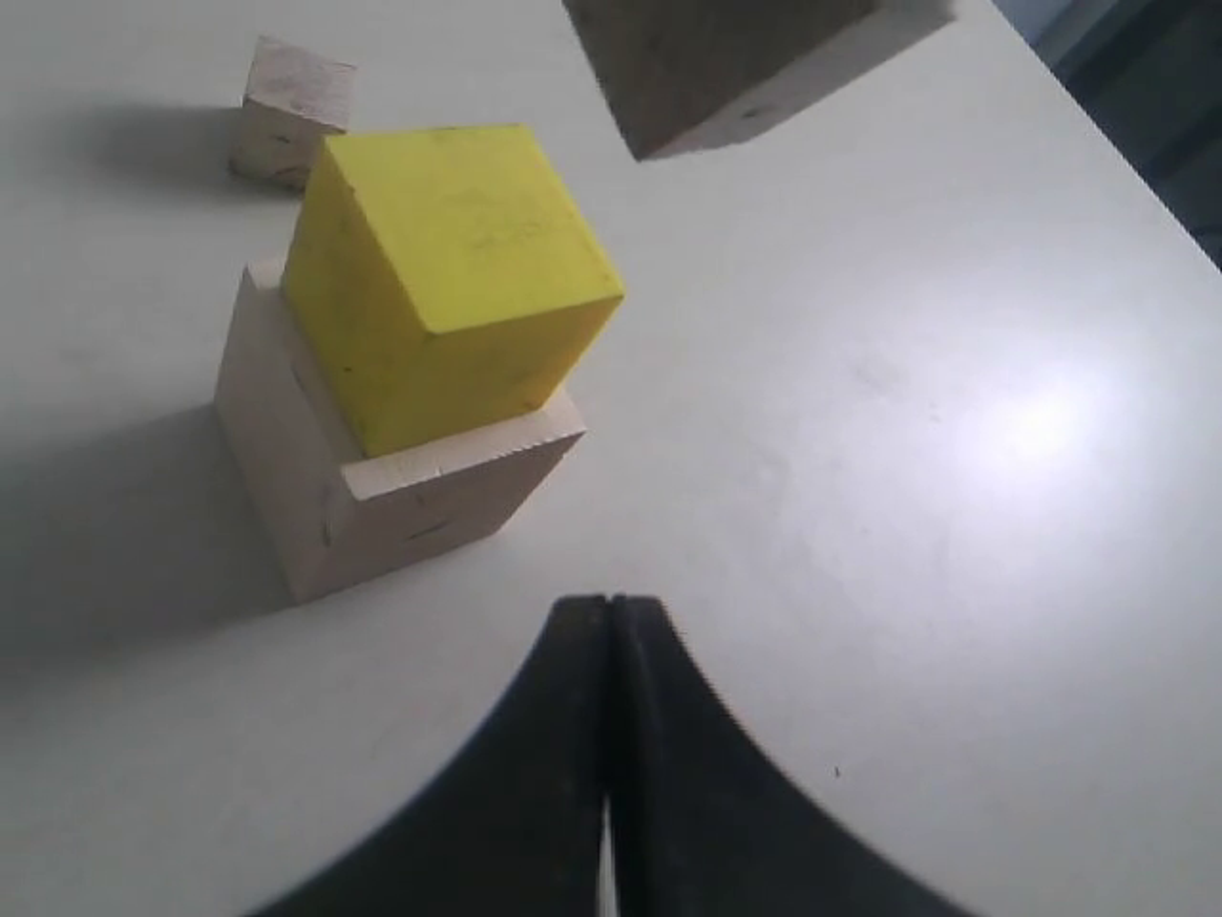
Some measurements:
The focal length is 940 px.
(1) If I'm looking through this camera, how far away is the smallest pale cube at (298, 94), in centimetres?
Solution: 36.4 cm
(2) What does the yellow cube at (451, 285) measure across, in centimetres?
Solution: 8.1 cm
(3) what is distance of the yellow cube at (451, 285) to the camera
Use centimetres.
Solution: 21.7 cm
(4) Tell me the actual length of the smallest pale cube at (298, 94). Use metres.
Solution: 0.052 m
